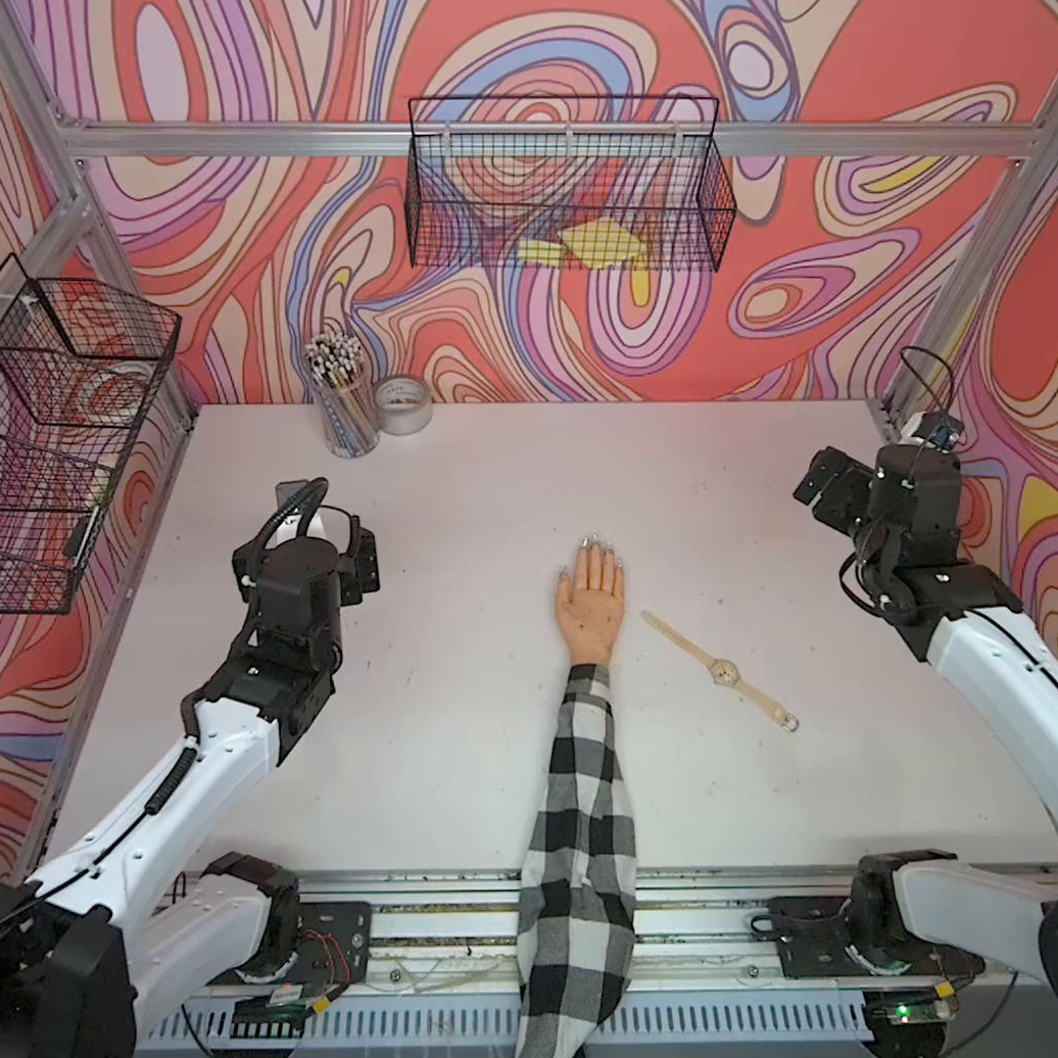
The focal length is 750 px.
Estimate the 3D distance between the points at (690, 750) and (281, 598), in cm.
53.2
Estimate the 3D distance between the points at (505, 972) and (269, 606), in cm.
44.7
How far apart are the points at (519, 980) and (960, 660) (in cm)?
50.3
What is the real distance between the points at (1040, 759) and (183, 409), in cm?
119.4
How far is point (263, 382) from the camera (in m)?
1.23
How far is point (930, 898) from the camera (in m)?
0.61
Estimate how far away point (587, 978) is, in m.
0.68
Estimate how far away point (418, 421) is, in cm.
118.7
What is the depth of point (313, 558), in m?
0.63
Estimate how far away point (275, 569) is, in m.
0.61
